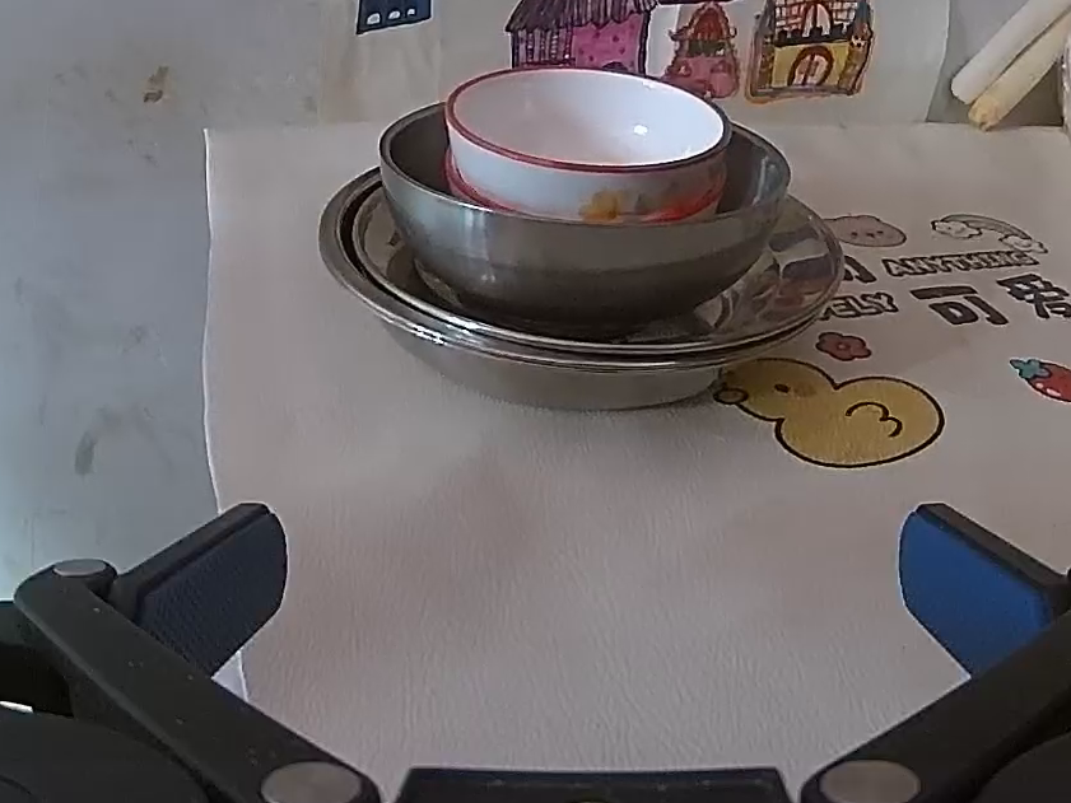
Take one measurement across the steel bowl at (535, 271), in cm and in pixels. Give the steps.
Actual size ≈ 10.6 cm
Opposite edges: (393, 211), (767, 238)
Apparent size = √((767 - 393)² + (238 - 211)²) = 375 px
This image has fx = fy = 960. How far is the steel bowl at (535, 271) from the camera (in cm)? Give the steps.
Distance = focal length × actual size / apparent size = 960 × 10.6 / 375 = 27.1 cm
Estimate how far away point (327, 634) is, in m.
0.183
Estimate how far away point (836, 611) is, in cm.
20.6
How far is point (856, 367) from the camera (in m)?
0.309
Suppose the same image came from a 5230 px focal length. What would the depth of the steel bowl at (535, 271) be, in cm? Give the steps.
Distance = focal length × actual size / apparent size = 5230 × 10.6 / 375 = 147.8 cm
